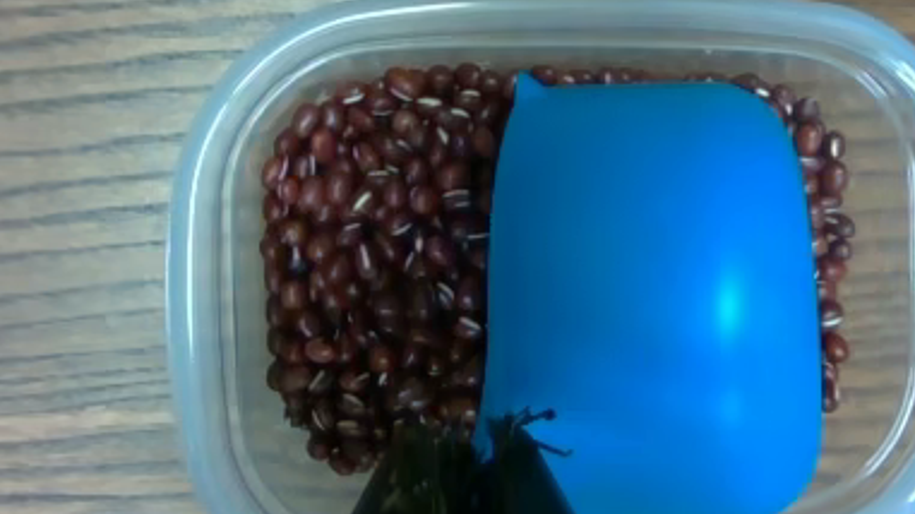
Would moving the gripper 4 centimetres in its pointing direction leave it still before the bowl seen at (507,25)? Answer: yes
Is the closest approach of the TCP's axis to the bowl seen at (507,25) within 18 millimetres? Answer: no
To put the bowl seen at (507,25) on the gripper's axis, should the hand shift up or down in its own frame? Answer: up
